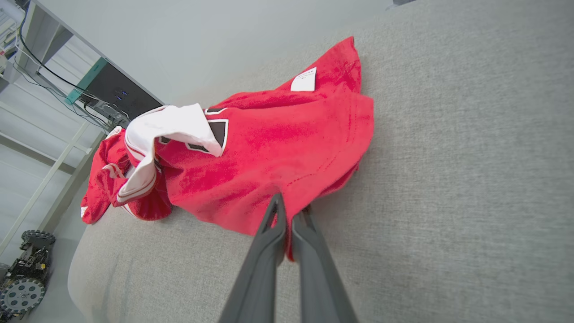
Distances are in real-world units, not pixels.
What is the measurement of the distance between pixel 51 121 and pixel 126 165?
2233 millimetres

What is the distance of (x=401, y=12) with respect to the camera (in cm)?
25.9

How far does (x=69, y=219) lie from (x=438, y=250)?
8.164 feet

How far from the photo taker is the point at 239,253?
18.9 centimetres

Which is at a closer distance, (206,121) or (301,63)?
(206,121)

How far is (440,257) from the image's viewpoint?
0.384 ft

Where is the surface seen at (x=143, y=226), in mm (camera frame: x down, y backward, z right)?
(63, -297, -195)

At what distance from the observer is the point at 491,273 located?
10.4 cm

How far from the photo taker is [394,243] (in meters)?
0.13

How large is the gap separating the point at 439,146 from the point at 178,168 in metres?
0.23

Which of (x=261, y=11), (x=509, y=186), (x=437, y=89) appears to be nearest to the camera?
(x=509, y=186)

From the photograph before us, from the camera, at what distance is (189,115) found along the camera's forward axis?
219 mm

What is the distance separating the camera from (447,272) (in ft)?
0.37

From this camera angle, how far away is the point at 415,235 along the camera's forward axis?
0.13 meters

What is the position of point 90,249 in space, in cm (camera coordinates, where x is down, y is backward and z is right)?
(12.3, -37.8, -34.6)

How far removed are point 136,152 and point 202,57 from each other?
634 mm

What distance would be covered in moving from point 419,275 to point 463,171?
6.7 cm

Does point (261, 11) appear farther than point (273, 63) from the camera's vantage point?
Yes

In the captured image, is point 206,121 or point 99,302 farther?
point 99,302

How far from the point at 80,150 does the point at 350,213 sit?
270.1cm

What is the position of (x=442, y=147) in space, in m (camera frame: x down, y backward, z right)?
(-0.021, -0.142, 0.101)

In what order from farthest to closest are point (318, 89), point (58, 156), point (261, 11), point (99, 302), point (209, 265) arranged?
point (58, 156)
point (261, 11)
point (99, 302)
point (318, 89)
point (209, 265)

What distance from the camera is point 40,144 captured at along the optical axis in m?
1.76
